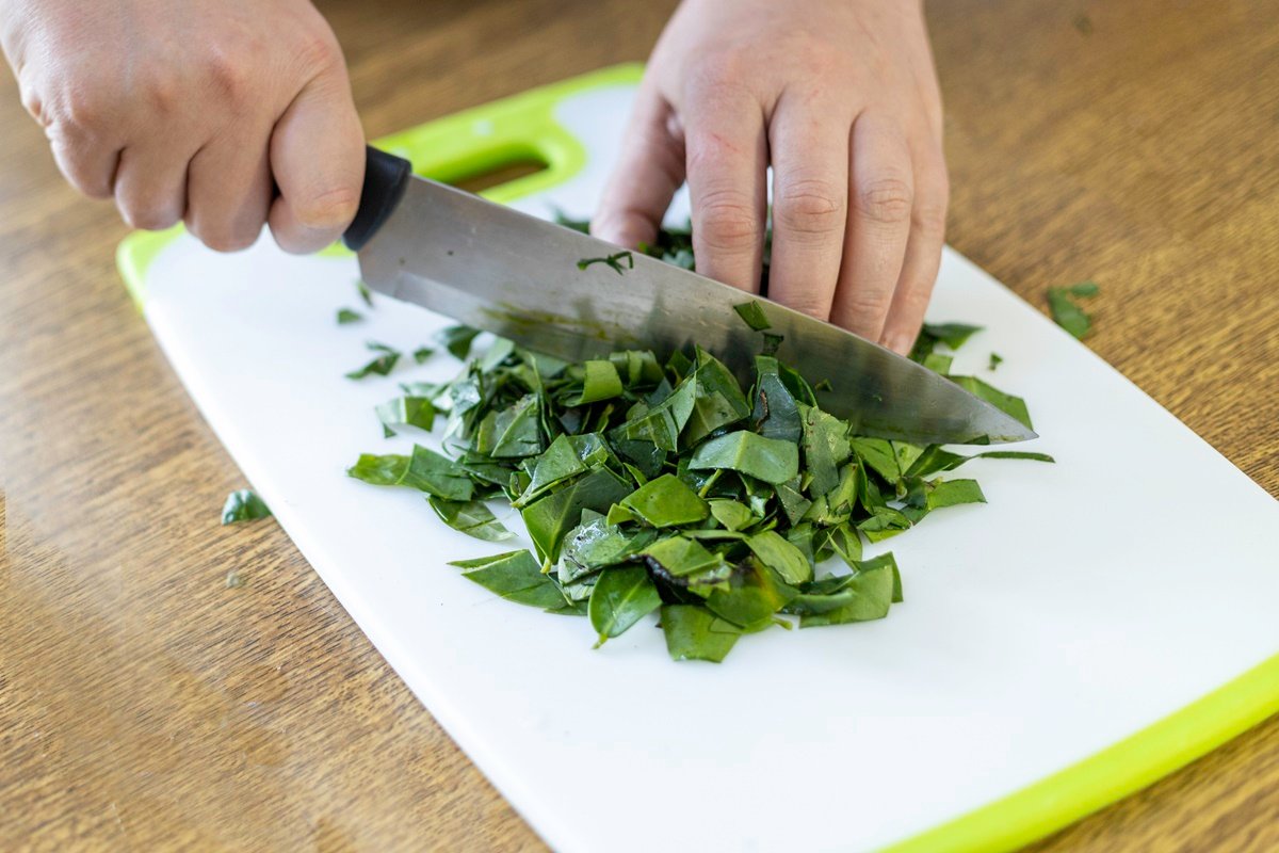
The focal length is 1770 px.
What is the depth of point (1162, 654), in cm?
42.2
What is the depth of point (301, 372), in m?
0.510
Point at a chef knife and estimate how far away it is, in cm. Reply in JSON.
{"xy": [629, 306], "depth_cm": 48.5}
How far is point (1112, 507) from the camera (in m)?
0.458
